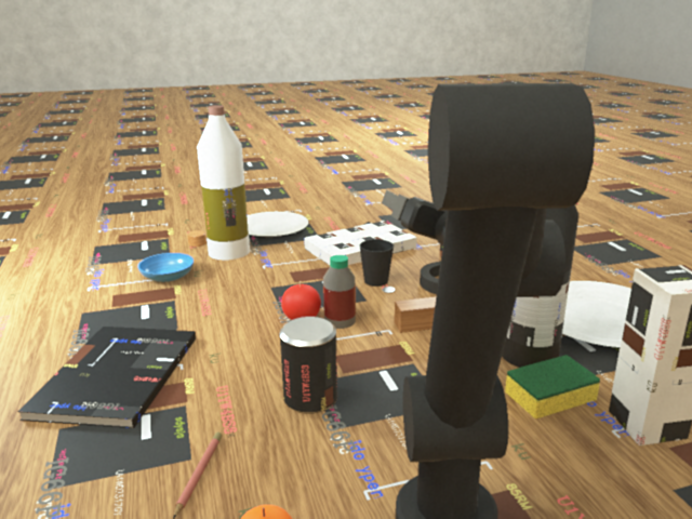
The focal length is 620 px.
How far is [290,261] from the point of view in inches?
51.22

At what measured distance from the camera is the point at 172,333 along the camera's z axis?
996 mm

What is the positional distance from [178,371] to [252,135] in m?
1.714

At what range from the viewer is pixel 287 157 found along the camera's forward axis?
215.3 centimetres

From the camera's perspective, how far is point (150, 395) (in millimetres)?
846

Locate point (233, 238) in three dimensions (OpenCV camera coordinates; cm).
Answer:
(-23.5, -4.4, 129.6)

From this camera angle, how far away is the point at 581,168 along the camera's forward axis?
359mm

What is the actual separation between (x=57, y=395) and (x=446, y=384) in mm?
583

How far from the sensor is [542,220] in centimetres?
47.2

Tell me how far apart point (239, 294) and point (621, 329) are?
26.46 inches

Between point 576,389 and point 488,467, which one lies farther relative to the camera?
point 576,389

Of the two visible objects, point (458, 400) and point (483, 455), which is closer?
point (458, 400)

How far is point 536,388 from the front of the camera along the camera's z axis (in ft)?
2.641

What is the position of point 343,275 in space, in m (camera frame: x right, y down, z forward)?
(-0.004, 0.025, 1.003)

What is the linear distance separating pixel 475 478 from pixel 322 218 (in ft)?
3.370

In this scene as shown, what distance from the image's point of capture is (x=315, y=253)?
4.343 feet

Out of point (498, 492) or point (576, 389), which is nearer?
point (498, 492)
